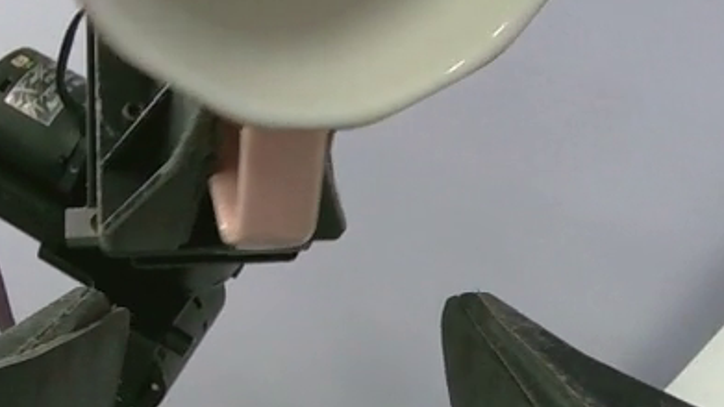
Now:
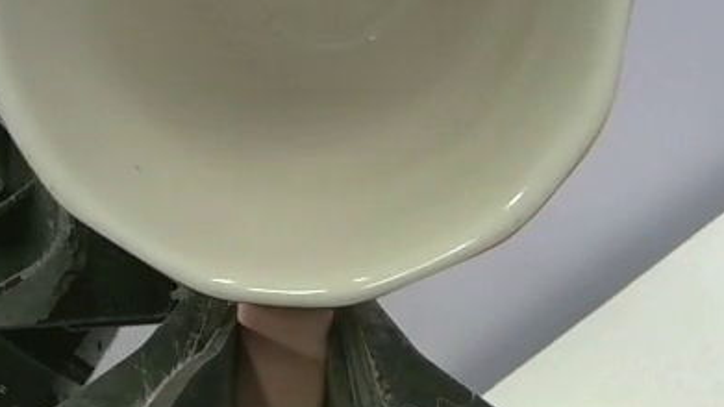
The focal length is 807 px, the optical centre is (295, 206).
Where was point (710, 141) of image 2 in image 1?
out of view
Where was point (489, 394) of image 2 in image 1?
[678, 382]
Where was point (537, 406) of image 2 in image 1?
out of view
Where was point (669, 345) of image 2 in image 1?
out of view
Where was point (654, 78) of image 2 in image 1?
out of view
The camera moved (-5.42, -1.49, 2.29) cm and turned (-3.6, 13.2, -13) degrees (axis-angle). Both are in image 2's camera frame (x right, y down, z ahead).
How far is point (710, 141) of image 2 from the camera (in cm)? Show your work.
In image 1: out of view, so can't triangulate
Depth ≈ 83.3 cm
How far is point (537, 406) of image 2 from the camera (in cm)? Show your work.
In image 1: out of view, so can't triangulate
Depth ≈ 74.3 cm
